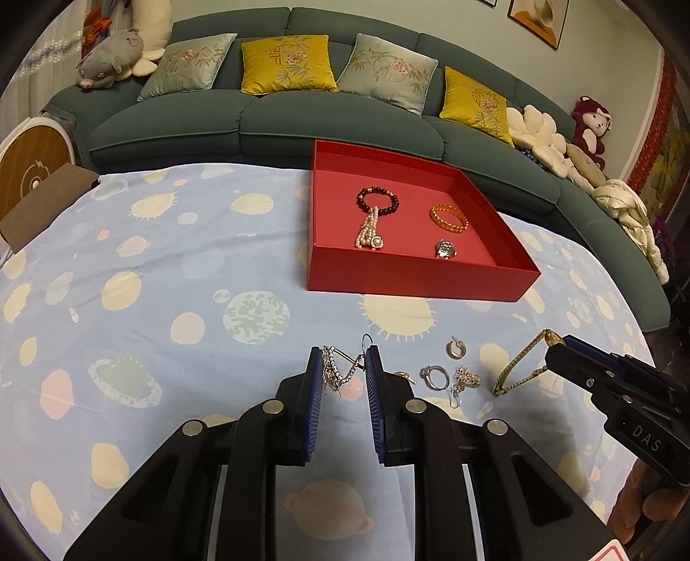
Q1. How much distance separates the camera from point (333, 139)?
A1. Depth: 74.4 cm.

Q2. Depth reading at point (381, 427)?
A2. Depth: 7.4 cm.

Q3. I'm checking: point (251, 150) further than 56 cm from the camera? Yes or no?
A3. yes

Q4. Please tell me the depth of point (354, 470) as seen from the camera.
A4. Estimated at 13.6 cm.

Q5. Give the depth of point (280, 191) relative to the camera.
A5. 31.5 cm from the camera.

